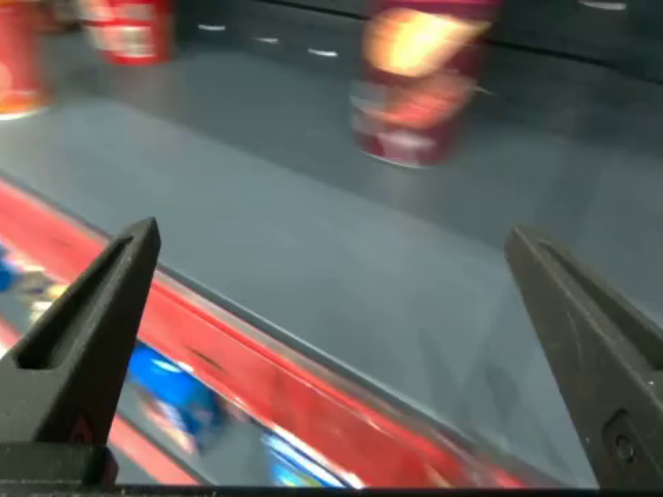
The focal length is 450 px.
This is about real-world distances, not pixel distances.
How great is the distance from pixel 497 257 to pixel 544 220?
5.4 centimetres

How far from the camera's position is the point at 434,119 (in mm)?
315

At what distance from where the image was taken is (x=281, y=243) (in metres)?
0.29

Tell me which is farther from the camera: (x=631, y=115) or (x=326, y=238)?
(x=631, y=115)

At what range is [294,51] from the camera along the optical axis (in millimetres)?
475

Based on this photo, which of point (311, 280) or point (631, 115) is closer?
point (311, 280)

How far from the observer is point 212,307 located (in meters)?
0.26

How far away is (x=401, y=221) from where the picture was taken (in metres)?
0.30

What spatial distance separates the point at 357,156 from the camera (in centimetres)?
35.7

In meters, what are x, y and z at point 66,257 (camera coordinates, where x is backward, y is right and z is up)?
(-0.297, -0.183, -0.006)

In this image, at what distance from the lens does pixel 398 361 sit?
227 mm

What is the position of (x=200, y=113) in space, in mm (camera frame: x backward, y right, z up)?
(-403, -120, 124)

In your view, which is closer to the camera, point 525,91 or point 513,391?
point 513,391

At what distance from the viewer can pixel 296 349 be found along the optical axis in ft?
0.77

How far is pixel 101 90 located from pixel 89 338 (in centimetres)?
43.7

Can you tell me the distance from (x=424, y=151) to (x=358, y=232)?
0.09m

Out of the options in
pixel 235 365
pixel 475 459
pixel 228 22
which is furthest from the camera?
pixel 228 22

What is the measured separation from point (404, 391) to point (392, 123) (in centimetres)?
19.2

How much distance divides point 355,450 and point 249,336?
80 mm

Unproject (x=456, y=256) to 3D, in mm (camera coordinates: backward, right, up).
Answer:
(-280, 77, -4)

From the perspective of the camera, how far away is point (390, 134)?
0.33 meters

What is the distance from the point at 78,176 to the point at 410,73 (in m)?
0.26

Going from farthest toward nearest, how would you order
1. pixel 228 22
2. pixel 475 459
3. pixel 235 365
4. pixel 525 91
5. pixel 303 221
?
pixel 228 22, pixel 525 91, pixel 303 221, pixel 235 365, pixel 475 459
